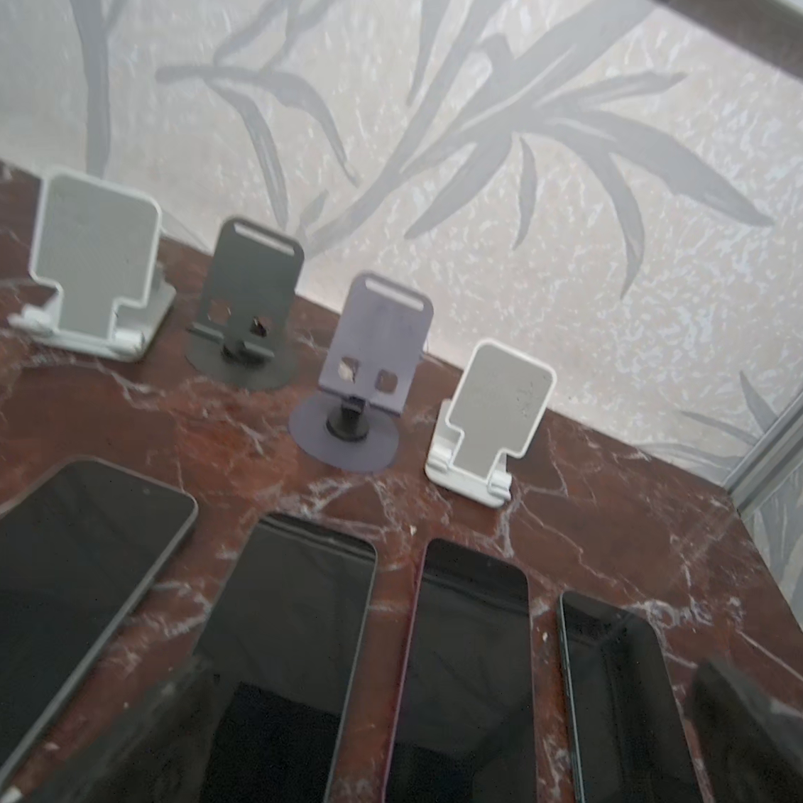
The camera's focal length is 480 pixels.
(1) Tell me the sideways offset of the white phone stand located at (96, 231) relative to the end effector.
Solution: 8.8 in to the left
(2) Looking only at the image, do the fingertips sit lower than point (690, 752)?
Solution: No
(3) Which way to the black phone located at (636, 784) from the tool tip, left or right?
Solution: Right
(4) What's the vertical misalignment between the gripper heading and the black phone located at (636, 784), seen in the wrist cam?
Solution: 6.9 in down
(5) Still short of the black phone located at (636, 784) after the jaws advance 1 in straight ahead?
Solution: Yes
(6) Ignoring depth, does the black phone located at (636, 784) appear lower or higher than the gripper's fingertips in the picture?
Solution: Lower
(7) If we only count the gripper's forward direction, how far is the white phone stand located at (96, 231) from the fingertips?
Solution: 10.5 in
